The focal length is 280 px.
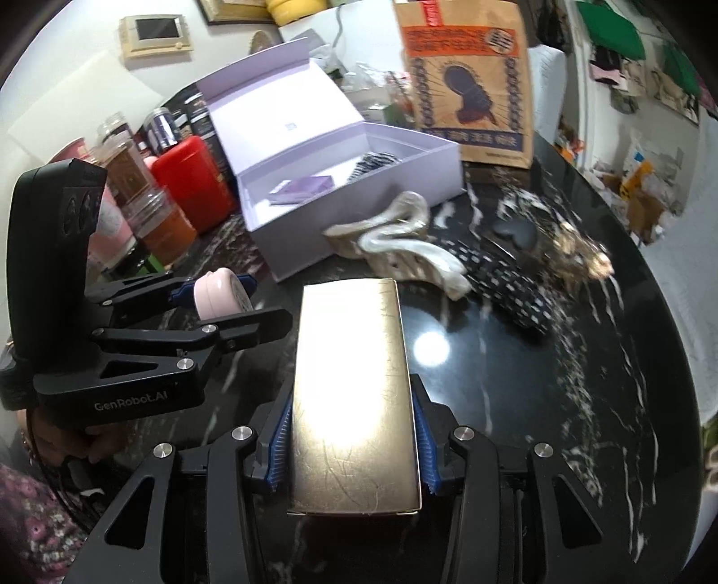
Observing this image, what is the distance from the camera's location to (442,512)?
103 millimetres

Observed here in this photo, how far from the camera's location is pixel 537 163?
0.929 ft

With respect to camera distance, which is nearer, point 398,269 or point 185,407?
point 185,407

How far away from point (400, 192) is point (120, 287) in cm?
24.5

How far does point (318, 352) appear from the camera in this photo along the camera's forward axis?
10.9 centimetres

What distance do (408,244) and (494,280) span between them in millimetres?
61

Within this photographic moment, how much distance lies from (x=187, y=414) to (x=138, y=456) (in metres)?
0.077

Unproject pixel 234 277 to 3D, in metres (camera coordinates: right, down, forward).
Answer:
(-0.070, -0.018, 0.153)

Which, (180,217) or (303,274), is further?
(180,217)

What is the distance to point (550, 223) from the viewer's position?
205 millimetres

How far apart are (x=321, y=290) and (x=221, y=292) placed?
5.5 cm

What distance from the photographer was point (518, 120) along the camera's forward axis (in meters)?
0.232

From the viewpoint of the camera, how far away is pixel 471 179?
0.936 feet

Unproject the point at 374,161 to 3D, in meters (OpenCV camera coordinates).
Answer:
(0.029, -0.197, 0.338)

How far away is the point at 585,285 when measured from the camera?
15.5 centimetres

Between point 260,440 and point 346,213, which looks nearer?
point 260,440

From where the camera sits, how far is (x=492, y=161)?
293 millimetres
